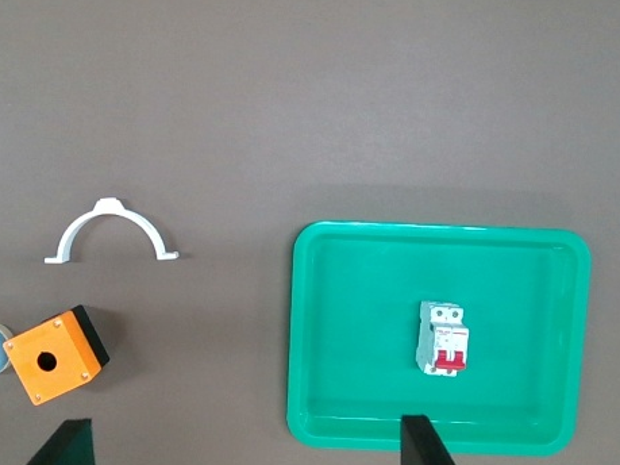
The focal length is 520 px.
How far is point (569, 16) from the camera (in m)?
0.578
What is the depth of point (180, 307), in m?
0.617
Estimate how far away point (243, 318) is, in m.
0.617
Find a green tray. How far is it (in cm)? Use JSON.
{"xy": [364, 275], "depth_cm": 60.9}
